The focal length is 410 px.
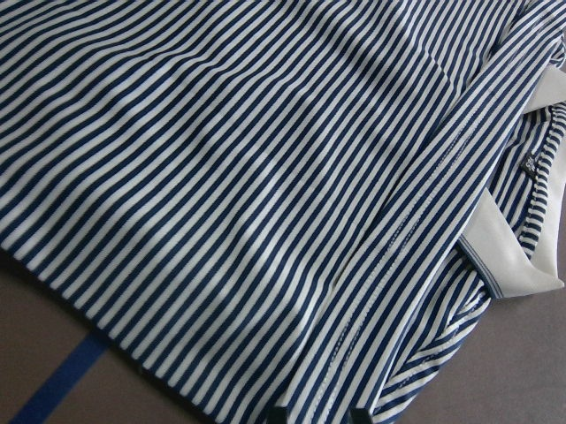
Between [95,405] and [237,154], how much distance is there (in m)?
0.134

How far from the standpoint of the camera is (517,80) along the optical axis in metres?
0.298

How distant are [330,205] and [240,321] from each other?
8.2cm

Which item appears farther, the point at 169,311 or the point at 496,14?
the point at 496,14

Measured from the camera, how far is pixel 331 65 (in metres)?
0.266

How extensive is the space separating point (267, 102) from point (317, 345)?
0.138m

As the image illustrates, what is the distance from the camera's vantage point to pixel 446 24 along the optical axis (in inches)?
12.47

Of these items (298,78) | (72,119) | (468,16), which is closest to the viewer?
(72,119)

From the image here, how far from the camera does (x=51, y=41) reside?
8.23 inches

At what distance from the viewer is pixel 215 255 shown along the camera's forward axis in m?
0.198

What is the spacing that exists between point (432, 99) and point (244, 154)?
138 millimetres

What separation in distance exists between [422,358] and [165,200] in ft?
0.500

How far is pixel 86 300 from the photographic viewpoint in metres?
0.176

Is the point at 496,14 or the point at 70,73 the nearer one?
the point at 70,73

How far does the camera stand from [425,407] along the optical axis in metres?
0.206

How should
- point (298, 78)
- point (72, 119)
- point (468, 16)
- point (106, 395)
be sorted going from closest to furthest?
point (106, 395) < point (72, 119) < point (298, 78) < point (468, 16)

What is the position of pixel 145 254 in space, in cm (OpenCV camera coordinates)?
(-6.3, 2.0, 18.6)

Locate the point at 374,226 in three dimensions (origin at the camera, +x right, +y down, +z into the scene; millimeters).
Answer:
(51, 9, 231)

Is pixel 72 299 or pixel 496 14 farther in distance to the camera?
pixel 496 14

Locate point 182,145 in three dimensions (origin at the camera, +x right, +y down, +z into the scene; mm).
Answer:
(-53, -34, 215)

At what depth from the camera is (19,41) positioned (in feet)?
0.677

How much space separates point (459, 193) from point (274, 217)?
11.4cm

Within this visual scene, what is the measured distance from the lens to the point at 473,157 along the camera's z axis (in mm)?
258
